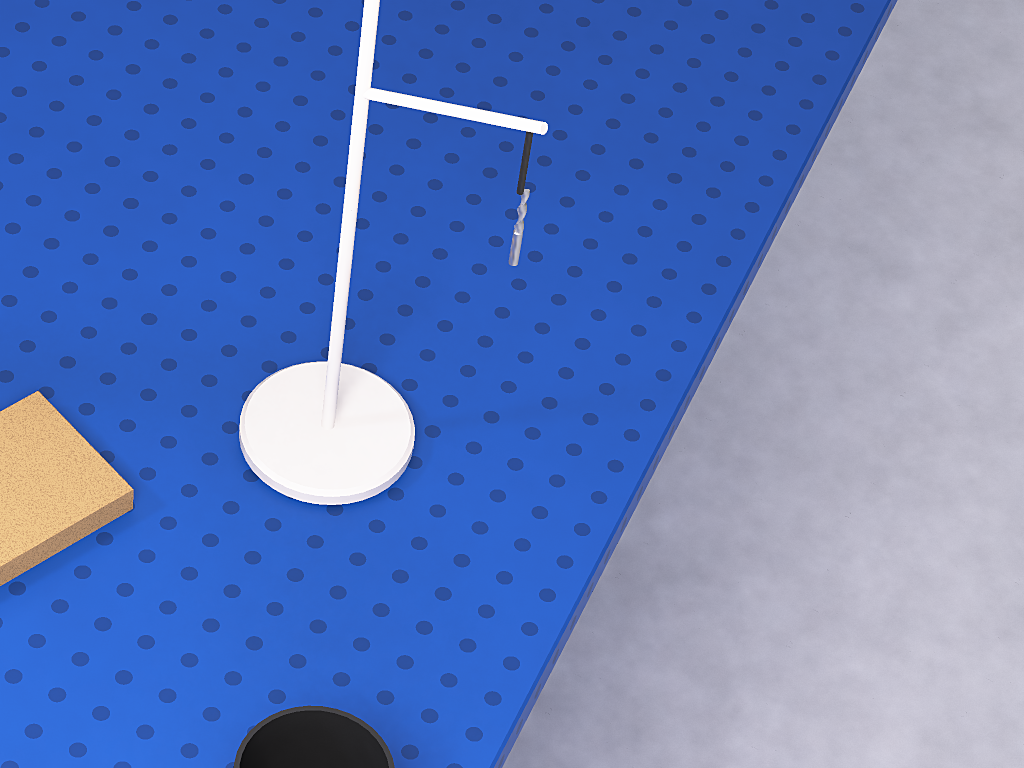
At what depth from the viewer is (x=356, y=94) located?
172.2cm

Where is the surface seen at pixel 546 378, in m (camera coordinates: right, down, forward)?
(0.022, -0.003, 2.000)

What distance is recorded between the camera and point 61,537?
1.860 metres

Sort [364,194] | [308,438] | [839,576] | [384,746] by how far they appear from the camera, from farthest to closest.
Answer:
1. [839,576]
2. [364,194]
3. [308,438]
4. [384,746]

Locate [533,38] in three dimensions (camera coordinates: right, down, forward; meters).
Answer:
(0.015, -0.240, 2.202)

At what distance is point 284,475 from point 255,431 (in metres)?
0.038

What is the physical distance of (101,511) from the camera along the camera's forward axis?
1872 millimetres

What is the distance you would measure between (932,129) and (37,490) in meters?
1.439

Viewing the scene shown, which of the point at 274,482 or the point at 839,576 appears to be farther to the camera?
the point at 839,576

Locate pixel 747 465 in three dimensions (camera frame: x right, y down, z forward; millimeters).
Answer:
(207, 72, 2789)

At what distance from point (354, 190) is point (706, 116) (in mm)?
459

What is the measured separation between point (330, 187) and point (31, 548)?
1.208 feet

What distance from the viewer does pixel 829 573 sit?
2.720 meters

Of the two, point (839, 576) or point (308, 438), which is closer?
point (308, 438)

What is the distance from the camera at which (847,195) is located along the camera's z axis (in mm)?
3022

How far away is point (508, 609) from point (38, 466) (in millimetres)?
292

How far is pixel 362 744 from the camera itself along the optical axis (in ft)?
5.603

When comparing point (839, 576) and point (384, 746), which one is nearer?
point (384, 746)

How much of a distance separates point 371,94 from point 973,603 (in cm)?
115.9

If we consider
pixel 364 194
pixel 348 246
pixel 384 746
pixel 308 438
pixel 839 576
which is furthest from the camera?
pixel 839 576

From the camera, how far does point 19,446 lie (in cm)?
189.2

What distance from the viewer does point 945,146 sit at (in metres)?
3.081

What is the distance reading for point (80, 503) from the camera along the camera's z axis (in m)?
1.869
